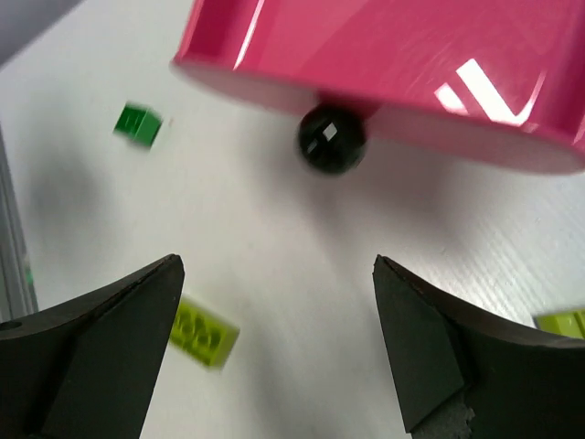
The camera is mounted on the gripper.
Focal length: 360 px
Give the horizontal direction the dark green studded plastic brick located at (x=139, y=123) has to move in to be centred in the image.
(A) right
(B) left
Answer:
A
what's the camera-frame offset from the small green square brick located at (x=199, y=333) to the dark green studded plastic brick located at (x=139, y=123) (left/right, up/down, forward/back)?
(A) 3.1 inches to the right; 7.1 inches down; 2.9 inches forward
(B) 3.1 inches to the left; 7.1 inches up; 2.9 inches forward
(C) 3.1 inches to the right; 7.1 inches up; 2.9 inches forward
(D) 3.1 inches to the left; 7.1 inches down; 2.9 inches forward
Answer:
B
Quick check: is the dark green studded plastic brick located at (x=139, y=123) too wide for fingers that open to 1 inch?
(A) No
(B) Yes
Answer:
B
